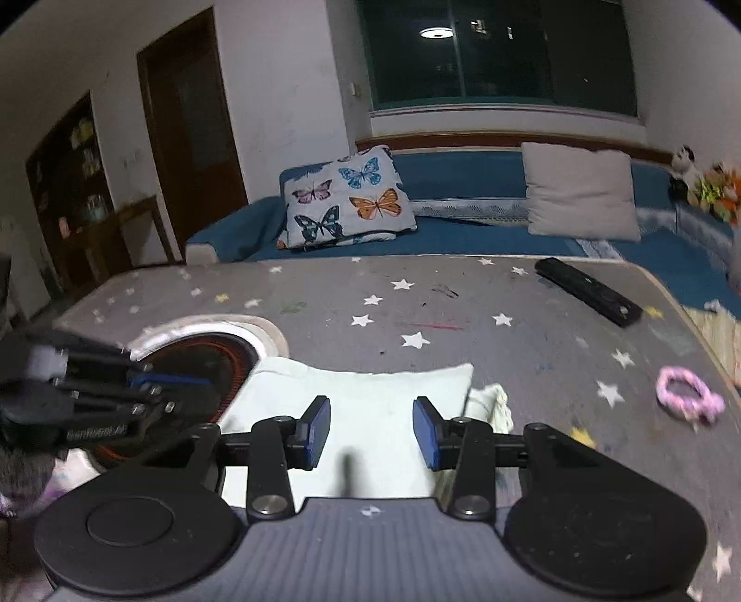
Query: Suppose a fan blew on the black remote control from the side that faces away from the centre of the picture. Which way would it get pushed, right or left?
Result: Left
Query: If the grey cushion seen at x=580, y=193 is the target, which direction of camera turn would worsen the aim, right or left?
Result: Left
Query: If arms enter from the left and right edges of the photo and the nearer arm always does the grasp, should the right arm take the black remote control?
Result: Yes
